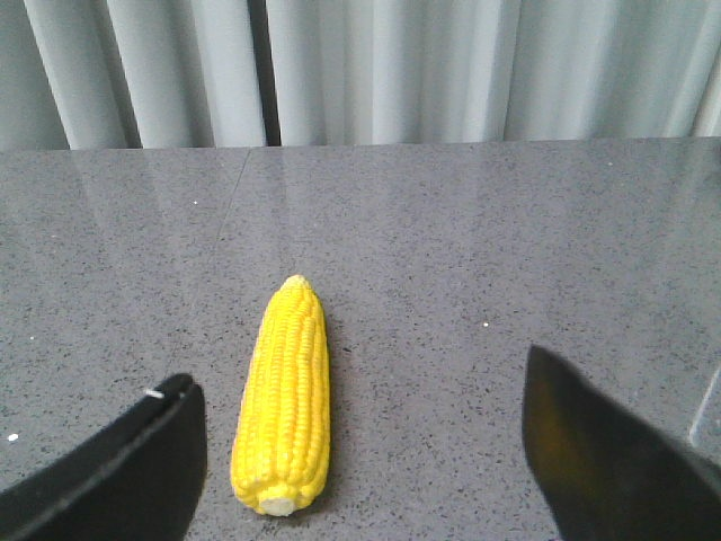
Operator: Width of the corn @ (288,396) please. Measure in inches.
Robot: About 1.9 in
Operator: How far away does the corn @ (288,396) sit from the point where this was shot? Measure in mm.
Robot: About 302 mm
